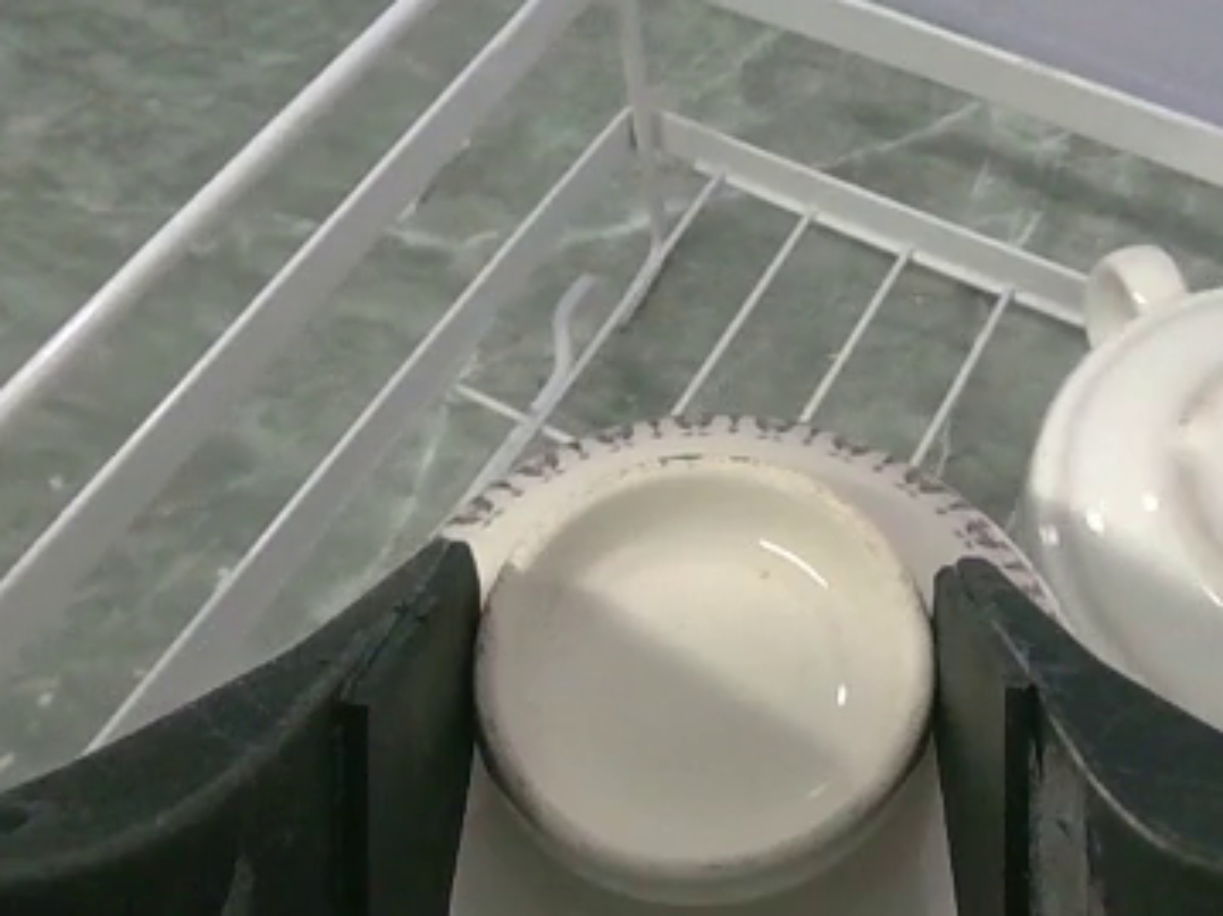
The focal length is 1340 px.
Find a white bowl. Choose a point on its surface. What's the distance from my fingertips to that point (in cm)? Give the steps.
Where the fingertips would meet: pixel (740, 571), depth ≈ 14.9 cm
White bowl: pixel (710, 641), depth ≈ 14.4 cm
Forward = object depth - fingertip depth = 14.4 - 14.9 = -0.5 cm
Right of the fingertips ≈ -0.3 cm
Down from the fingertips ≈ 0.7 cm
Distance = sqrt(forward^2 + right^2 + down^2) = sqrt((-0.5)^2 + (-0.3)^2 + 0.7^2) = 0.9 cm
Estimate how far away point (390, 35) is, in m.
0.24
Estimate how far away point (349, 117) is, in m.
0.42
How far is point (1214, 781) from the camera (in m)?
0.08
